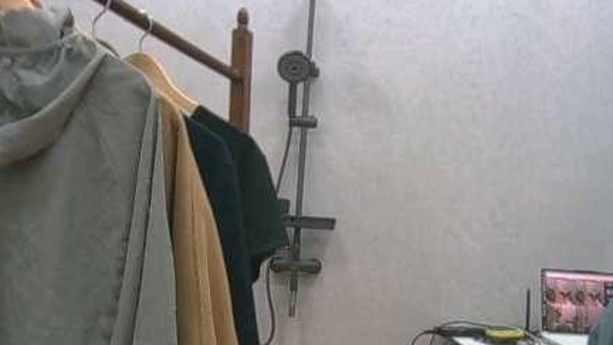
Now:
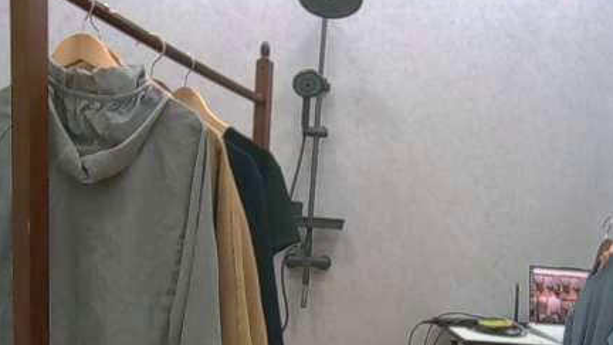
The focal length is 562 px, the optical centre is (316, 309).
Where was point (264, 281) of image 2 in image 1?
[237, 294]
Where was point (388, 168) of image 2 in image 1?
[383, 161]
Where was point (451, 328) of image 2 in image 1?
[456, 339]
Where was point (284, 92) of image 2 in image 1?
[269, 78]
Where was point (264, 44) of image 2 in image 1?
[242, 11]
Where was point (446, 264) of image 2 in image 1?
[448, 268]
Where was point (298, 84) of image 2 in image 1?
[284, 67]
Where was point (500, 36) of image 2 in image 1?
[506, 16]
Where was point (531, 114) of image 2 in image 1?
[540, 102]
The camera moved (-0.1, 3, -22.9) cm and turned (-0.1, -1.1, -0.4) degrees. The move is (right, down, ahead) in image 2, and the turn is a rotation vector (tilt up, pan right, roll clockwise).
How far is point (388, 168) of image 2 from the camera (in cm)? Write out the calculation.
In image 1: (383, 161)
Lens distortion: small
Corrected for the turn = (383, 161) rotated by (0.1, 1.1, 0.4) degrees = (395, 160)
Disparity in y = 160 − 168 = -8 px, too small to triangulate
Depth by eye ≈ 237.2 cm
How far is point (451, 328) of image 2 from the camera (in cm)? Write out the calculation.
In image 1: (456, 339)
Lens distortion: small
Corrected for the turn = (456, 339) rotated by (0.1, 1.1, 0.4) degrees = (467, 339)
Disparity in x = 467 − 451 = 16 px
Pixels from centre = 467 − 316 = 151 px
Depth = (focal length × move right − pixels from centre × move ahead) ÷ disparity = (562 × (-0.1) − 151 × (-22.9)) ÷ 16 = (-56.2 − (-3457.9)) ÷ 16 = 3401.7 ÷ 16 = 212.6 cm
